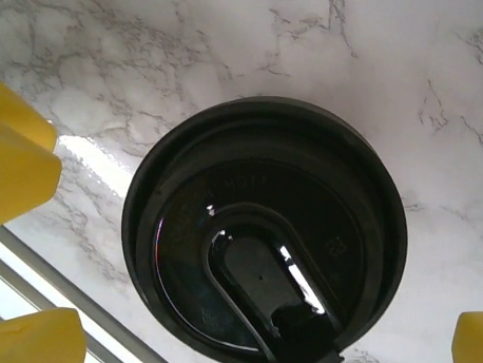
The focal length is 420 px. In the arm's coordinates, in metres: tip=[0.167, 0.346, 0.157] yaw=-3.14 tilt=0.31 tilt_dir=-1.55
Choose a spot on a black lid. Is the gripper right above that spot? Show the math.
Black lid: at (265, 232)
Where the gripper would land: (270, 289)
Error right in the picture: about -0.002 m
Error up in the picture: about 0.017 m
Picture right, in the arm's axes = (cos(yaw), sin(yaw)) = (cos(-3.14), sin(-3.14)) = (-1.000, -0.002)
Picture up, in the arm's axes = (-sin(yaw), cos(yaw)) = (0.002, -1.000)
Move = error right * picture right + error up * picture up = -0.002 * (-1.000, -0.002) + 0.017 * (0.002, -1.000) = (0.002, -0.017) m
Goal = tip + move = (0.167, 0.346) + (0.002, -0.017) = (0.169, 0.329) m
Length of the move = sqrt(0.002^2 + (-0.017)^2) = 0.017 m
Lined up (within 0.02 m)? 0.017 < 0.02, so yes
